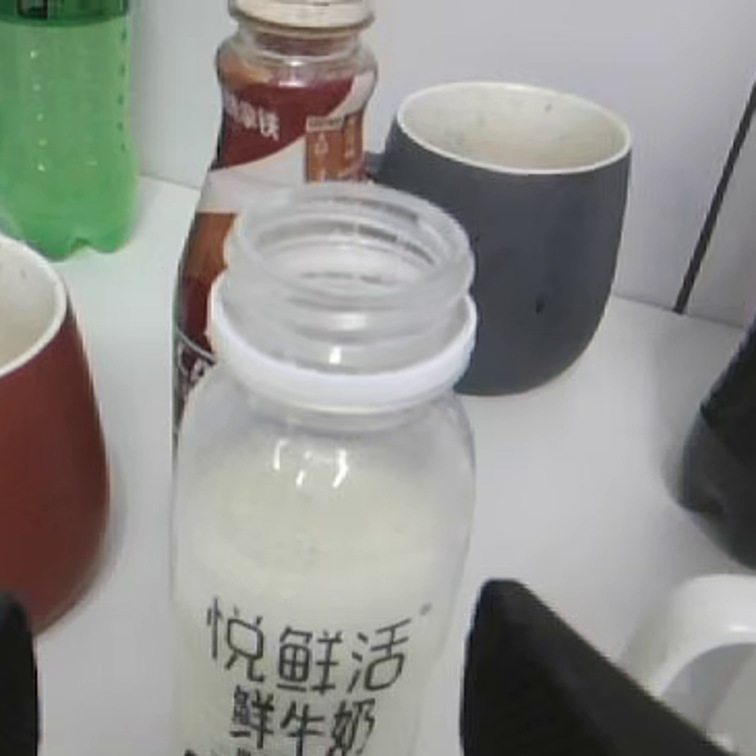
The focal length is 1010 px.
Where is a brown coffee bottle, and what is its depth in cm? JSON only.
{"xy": [284, 146], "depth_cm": 22.8}
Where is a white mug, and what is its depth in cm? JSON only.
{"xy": [730, 624], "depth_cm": 18.6}
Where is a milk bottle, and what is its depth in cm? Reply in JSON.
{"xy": [324, 562], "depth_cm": 15.4}
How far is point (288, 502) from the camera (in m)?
0.153
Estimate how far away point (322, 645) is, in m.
0.161
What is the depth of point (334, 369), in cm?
13.8
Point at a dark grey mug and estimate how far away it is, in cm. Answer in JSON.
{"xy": [512, 230], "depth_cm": 31.1}
